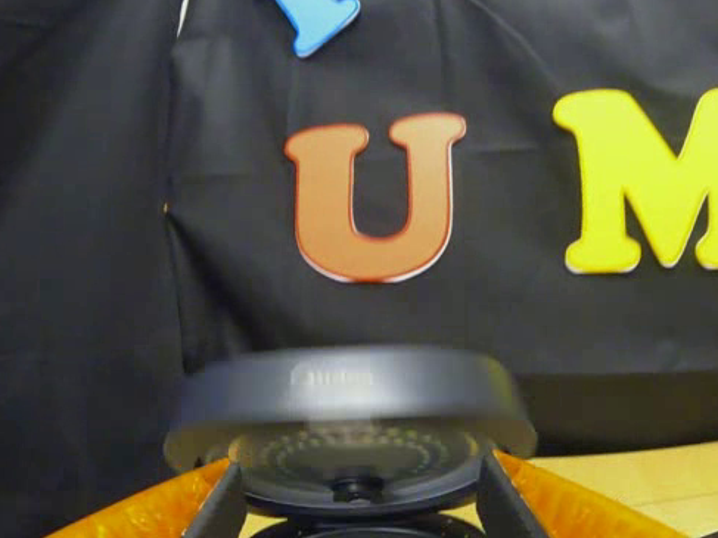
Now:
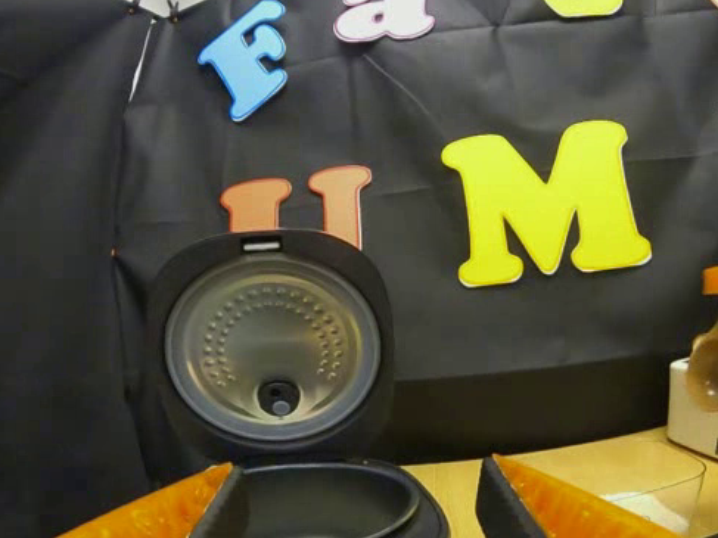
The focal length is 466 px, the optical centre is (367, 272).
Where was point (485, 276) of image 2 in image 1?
[596, 261]
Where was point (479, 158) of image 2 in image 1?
[599, 118]
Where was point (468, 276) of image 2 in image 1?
[576, 259]
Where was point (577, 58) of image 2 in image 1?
[710, 10]
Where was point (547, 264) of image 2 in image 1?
[668, 255]
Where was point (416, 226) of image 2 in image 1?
[519, 193]
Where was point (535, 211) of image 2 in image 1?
[662, 190]
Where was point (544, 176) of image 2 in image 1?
[676, 147]
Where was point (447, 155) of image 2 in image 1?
[560, 111]
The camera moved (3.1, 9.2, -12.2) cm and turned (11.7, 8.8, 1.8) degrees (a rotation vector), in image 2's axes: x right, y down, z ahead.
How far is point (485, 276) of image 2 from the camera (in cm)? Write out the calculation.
In image 1: (596, 261)
Lens distortion: too large to triangulate
Estimated depth ≈ 74.3 cm
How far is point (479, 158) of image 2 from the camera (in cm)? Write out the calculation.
In image 1: (599, 118)
Lens distortion: too large to triangulate
Estimated depth ≈ 75.2 cm
